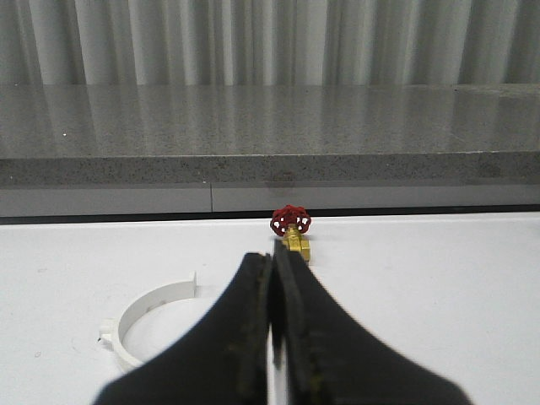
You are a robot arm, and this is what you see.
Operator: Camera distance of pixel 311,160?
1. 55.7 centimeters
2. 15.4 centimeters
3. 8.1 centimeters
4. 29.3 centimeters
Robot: 1
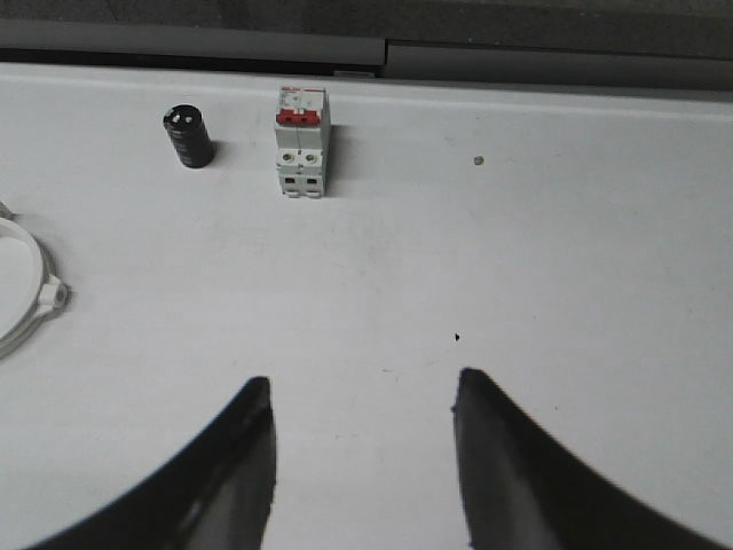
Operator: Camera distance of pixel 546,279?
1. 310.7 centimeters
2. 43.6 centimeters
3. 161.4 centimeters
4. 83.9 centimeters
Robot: 2
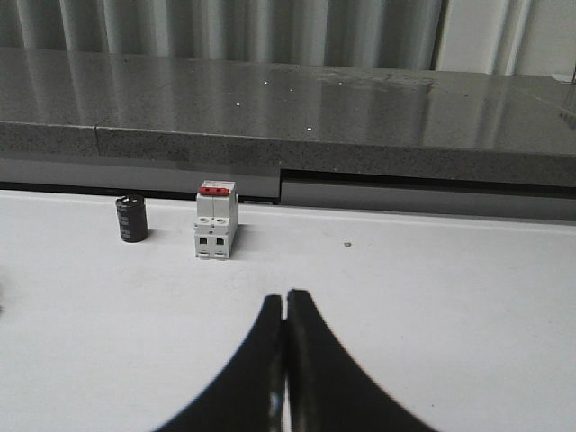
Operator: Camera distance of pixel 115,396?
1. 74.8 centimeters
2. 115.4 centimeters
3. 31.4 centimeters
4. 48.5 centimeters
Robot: 3
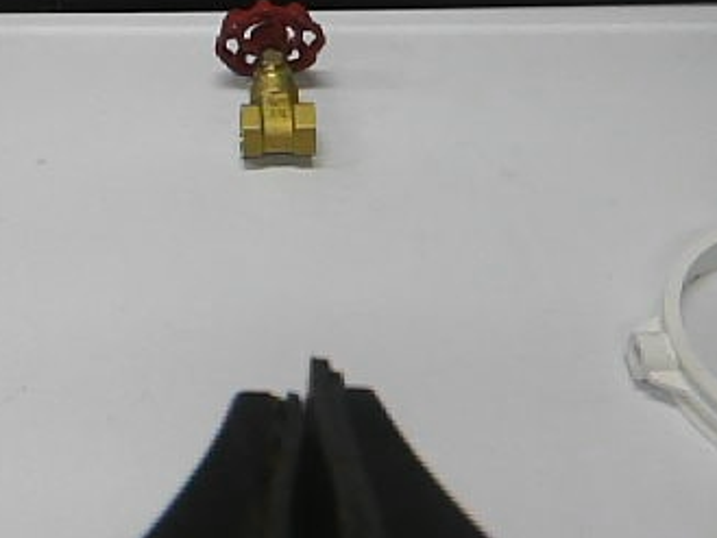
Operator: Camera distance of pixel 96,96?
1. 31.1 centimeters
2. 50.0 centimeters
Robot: 2
